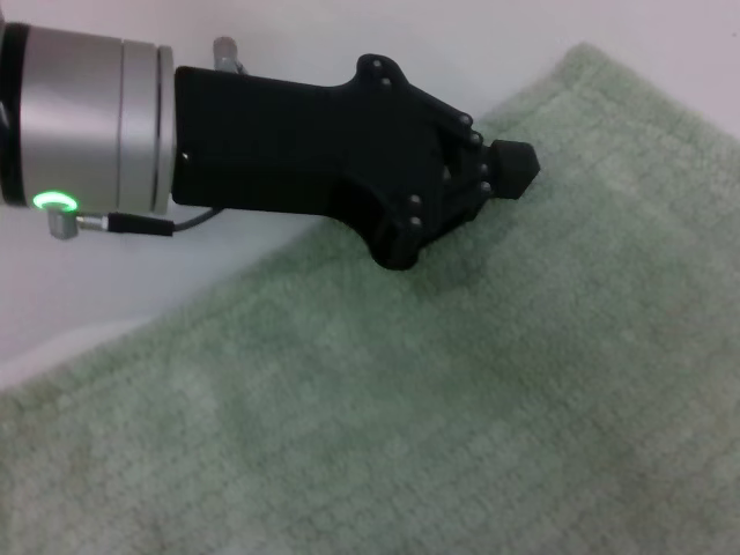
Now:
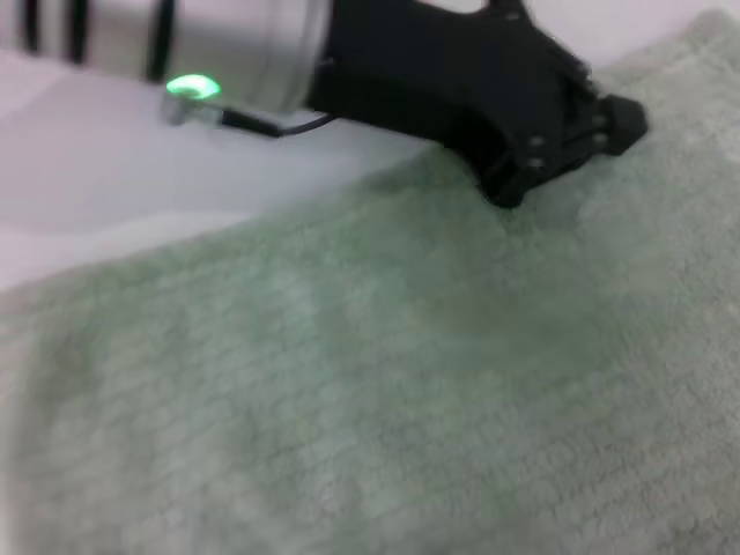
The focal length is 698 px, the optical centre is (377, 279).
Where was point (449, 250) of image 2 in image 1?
[344, 321]
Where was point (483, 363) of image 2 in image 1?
[388, 431]
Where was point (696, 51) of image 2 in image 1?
[569, 88]
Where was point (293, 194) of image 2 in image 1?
[187, 291]
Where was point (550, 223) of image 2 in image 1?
[442, 277]
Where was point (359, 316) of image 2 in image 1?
[260, 403]
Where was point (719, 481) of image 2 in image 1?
[637, 517]
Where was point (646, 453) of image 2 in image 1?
[560, 499]
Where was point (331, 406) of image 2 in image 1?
[238, 502]
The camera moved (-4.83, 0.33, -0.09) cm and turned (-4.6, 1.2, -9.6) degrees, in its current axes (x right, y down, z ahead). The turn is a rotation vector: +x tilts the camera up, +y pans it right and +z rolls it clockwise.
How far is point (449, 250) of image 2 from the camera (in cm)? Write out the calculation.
Match in image 1: (344, 321)
Lens distortion: small
Without the rotation = (344, 321) rotated by (4.6, -1.2, 9.6) degrees = (328, 258)
Shift in x = 328 - 449 = -121 px
Pixels from centre = 328 - 377 = -49 px
Depth = (focal length × move right - pixels from centre × move ahead) / shift = (698 × (-4.83) - (-49) × (-0.09)) / (-121) = (-3371.34 - 4.41) / (-121) = -3375.75 / (-121) = 27.9 cm
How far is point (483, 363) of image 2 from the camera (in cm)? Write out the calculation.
Match in image 1: (388, 431)
Lens distortion: small
Without the rotation = (388, 431) rotated by (4.6, -1.2, 9.6) degrees = (353, 372)
Shift in x = 353 - 483 = -130 px
Pixels from centre = 353 - 377 = -24 px
Depth = (focal length × move right - pixels from centre × move ahead) / shift = (698 × (-4.83) - (-24) × (-0.09)) / (-130) = (-3371.34 - 2.16) / (-130) = -3373.5 / (-130) = 25.9 cm
